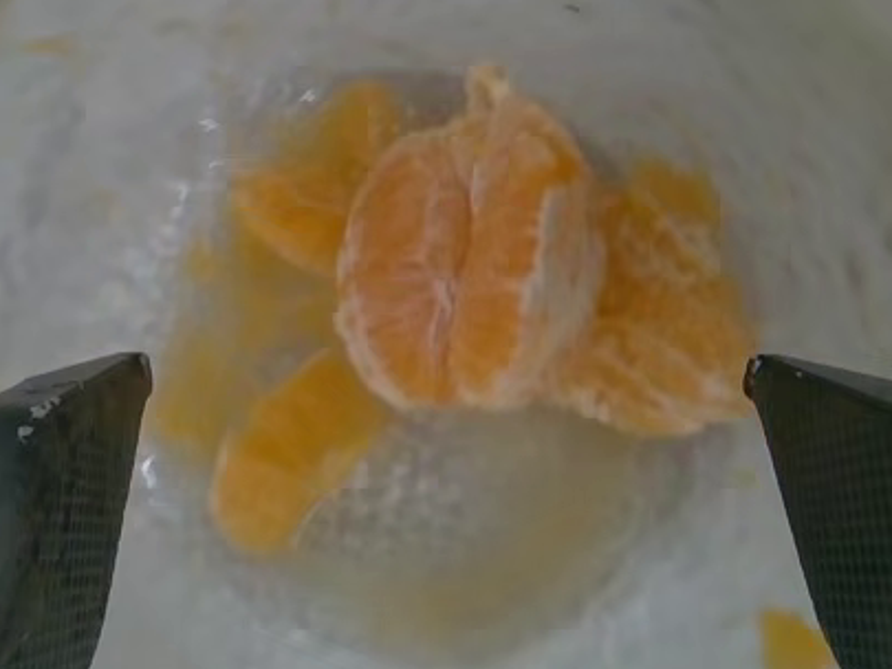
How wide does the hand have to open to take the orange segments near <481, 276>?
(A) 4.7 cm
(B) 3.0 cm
A
